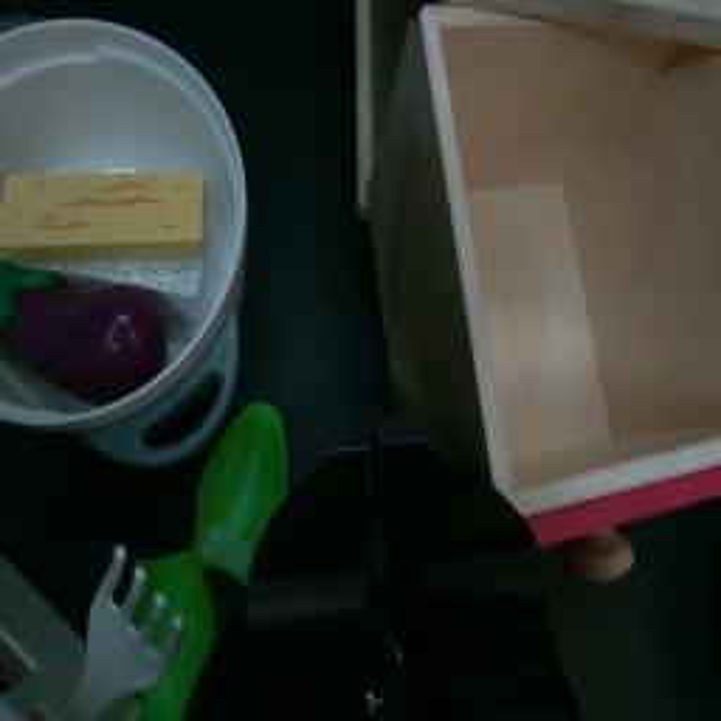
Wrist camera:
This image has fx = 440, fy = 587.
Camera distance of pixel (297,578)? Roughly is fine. 7 centimeters.
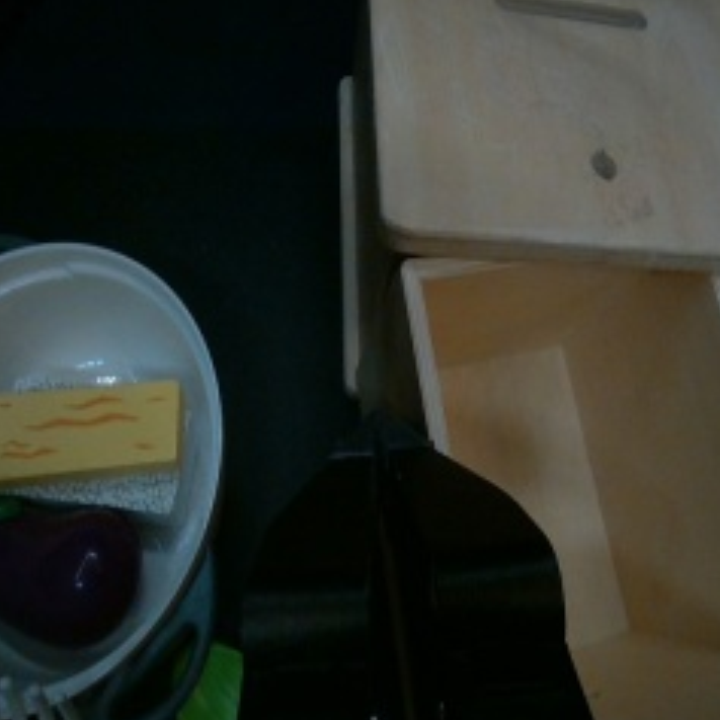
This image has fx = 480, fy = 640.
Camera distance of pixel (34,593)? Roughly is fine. 16 centimeters.
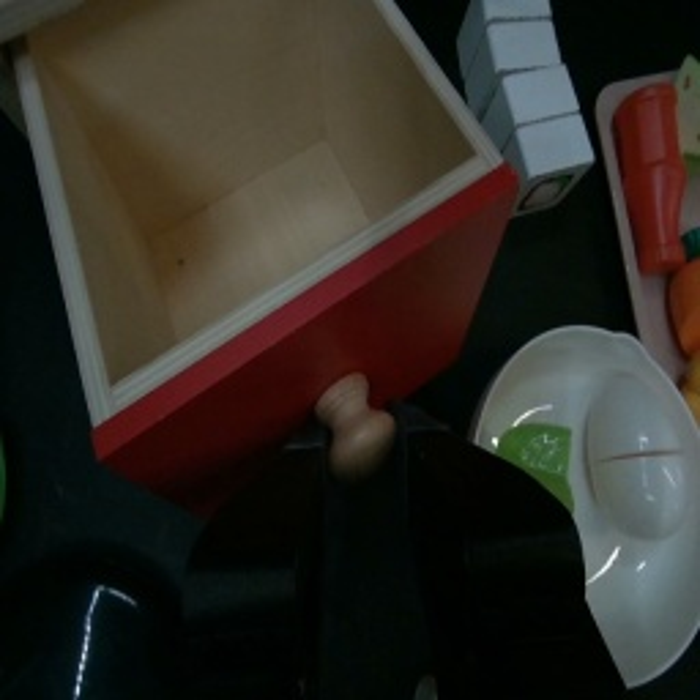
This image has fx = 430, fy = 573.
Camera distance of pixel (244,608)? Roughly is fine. 7 centimeters.
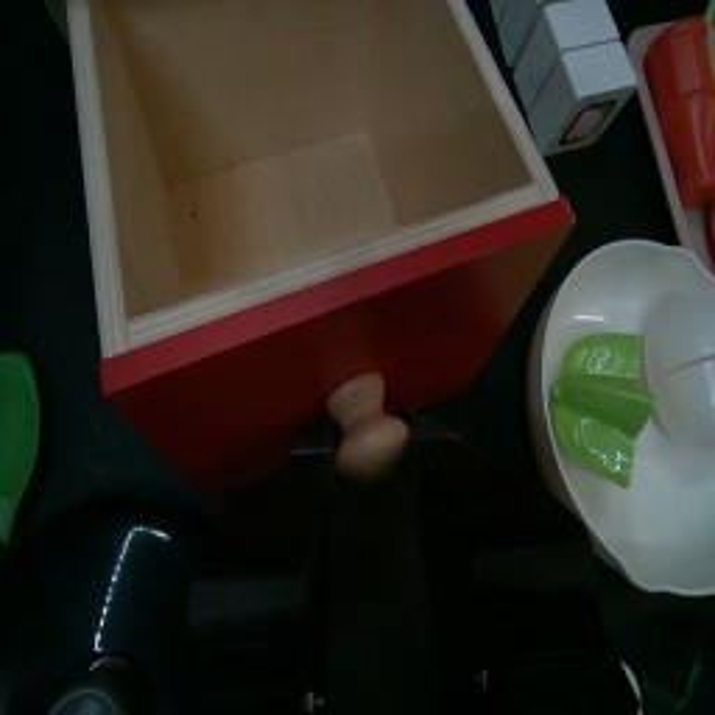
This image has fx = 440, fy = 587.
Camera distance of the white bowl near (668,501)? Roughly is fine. 20 centimeters.
